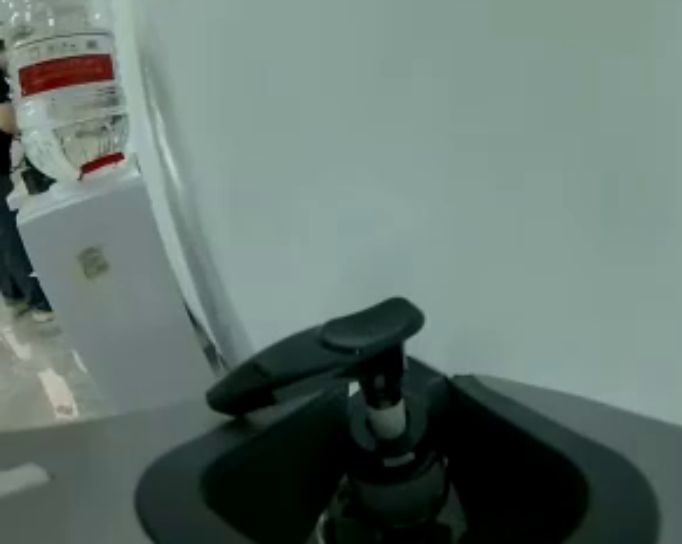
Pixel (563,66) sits 13.2 cm from the camera.
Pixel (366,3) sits 20.5 cm from the camera.
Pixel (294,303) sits 55.8 cm from the camera.
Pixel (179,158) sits 78.9 cm from the camera.
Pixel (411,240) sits 29.0 cm from the camera.
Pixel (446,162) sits 22.2 cm from the camera.
